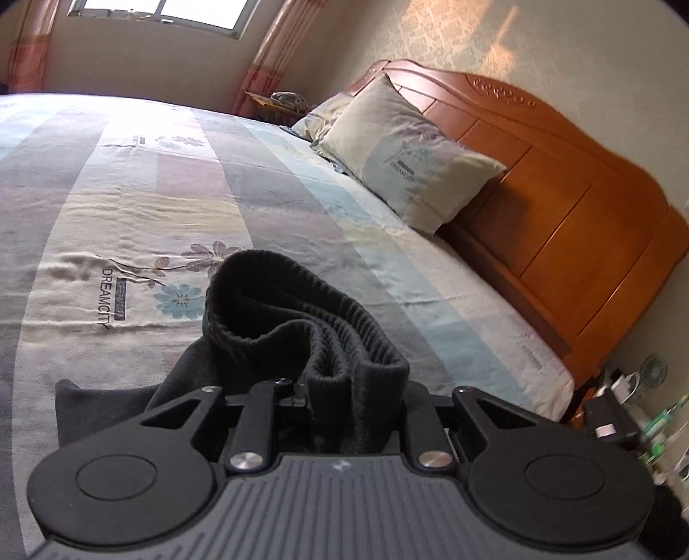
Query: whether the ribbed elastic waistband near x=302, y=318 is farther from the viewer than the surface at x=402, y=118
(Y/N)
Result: N.
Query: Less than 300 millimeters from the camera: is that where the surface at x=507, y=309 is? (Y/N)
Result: N.
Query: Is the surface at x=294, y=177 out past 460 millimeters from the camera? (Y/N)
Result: Y.
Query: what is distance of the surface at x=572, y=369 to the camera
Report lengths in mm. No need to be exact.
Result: 728
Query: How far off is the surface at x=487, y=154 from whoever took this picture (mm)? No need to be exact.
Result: 997
